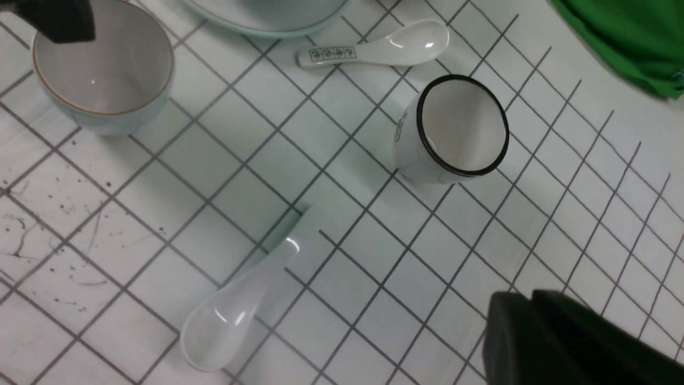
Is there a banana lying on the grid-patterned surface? No, there is no banana on the surface.
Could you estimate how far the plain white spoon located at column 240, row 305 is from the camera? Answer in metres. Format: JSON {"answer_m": 0.341}
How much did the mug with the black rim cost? Can't tell from the photo.
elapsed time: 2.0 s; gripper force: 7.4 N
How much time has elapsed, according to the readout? 2.0 s
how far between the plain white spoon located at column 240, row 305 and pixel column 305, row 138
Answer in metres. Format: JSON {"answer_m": 0.142}
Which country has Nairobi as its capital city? Nairobi is the capital of Kenya.
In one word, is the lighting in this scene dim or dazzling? Dim
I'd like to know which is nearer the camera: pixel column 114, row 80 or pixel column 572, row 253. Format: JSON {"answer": "pixel column 114, row 80"}
